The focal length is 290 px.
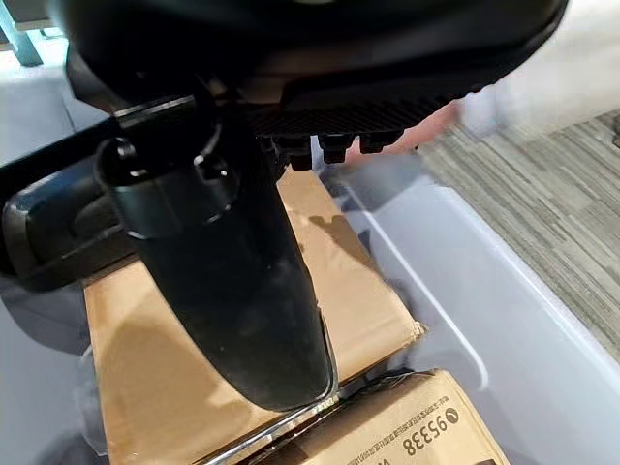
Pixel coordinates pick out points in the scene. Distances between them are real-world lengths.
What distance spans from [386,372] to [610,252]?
1.145 meters

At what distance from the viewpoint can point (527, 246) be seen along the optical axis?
0.920 metres

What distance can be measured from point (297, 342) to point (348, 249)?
9.49 inches

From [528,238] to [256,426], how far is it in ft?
3.414

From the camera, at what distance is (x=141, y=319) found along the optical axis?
0.262 metres

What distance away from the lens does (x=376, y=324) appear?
0.274 meters

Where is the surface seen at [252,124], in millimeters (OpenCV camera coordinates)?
(-13, -27, 68)

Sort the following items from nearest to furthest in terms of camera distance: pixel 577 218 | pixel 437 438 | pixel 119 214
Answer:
pixel 119 214 → pixel 437 438 → pixel 577 218

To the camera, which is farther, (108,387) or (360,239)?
(360,239)

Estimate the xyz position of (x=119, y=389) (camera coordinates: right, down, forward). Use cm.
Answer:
(-15.1, 11.8, 23.2)

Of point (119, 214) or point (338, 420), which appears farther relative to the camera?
point (338, 420)

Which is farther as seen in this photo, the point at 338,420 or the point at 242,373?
the point at 338,420

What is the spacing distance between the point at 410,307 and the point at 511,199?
1006mm

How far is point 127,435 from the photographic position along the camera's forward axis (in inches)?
8.58

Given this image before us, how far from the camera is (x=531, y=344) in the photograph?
20.6cm

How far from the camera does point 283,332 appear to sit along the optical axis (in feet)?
0.238

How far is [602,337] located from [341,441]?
96.5 centimetres

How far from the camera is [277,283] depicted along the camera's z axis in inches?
2.65

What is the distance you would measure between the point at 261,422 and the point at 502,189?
1155 millimetres

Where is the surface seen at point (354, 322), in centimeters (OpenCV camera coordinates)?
(4.2, 7.6, 27.5)

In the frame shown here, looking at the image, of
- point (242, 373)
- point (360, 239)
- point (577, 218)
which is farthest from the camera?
point (577, 218)

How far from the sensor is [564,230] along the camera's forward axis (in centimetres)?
98.0

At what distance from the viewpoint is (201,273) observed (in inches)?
2.37
